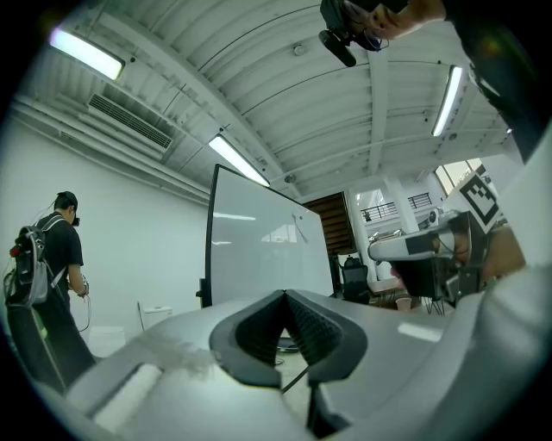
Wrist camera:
**Say the depth of the point at column 172, row 278. Roughly is fine.**
Approx. 1.6m.

**closer one? the point at column 194, row 222 / the point at column 207, row 185**
The point at column 194, row 222.

**What's the z-distance of the point at column 280, row 169 from the camera? Roughly is fine.**
Approx. 2.1m.

**The point at column 268, row 189 — depth? Roughly is fine.**
Approx. 0.9m.

**Compared with the point at column 172, row 301, is the point at column 194, row 121 farther from the camera? Reply YES or NO.**
NO.

**How far from the point at column 194, row 222 is the point at column 207, row 185? Roughly is fine.**
Approx. 0.9m.

